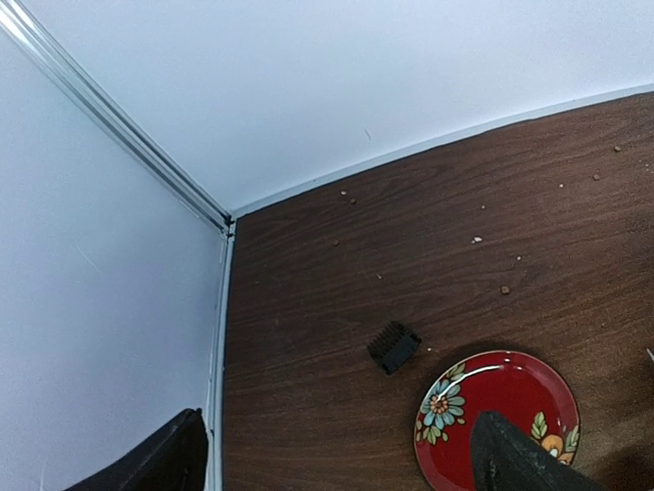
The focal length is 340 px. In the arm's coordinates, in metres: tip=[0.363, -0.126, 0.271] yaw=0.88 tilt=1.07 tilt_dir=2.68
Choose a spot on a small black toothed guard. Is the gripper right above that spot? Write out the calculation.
Small black toothed guard: at (393, 347)
Where the gripper would land: (438, 448)
Error right in the picture ≈ -0.038 m
Error up in the picture ≈ 0.111 m
Picture right, in the arm's axes = (cos(yaw), sin(yaw)) = (cos(0.88), sin(0.88)) = (0.637, 0.771)
Picture up, in the arm's axes = (-sin(yaw), cos(yaw)) = (-0.771, 0.637)
Move = error right × picture right + error up × picture up = -0.038 × (0.637, 0.771) + 0.111 × (-0.771, 0.637) = (-0.110, 0.041) m
Goal = tip + move = (0.363, -0.126) + (-0.110, 0.041) = (0.253, -0.085) m
Distance to move = √((-0.110)² + 0.041²) = 0.117 m
Lined up (within 0.02 m)? 0.117 ≥ 0.02, so no
